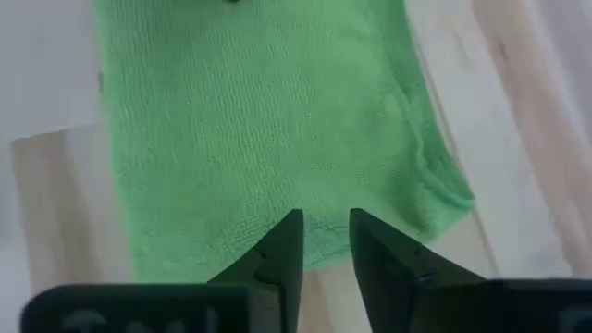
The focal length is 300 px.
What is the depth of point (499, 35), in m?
0.187
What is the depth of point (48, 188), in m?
0.139
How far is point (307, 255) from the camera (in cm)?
14.7
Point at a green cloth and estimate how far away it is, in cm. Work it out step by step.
Pixel: (270, 112)
Endpoints: (111, 144), (432, 108)
Apparent size = sqrt((432 - 111)^2 + (144 - 108)^2) = 323 px
Real size ≈ 17.2 cm
Depth = focal length * real size / apparent size = 300 * 17.2 / 323 = 16.0 cm
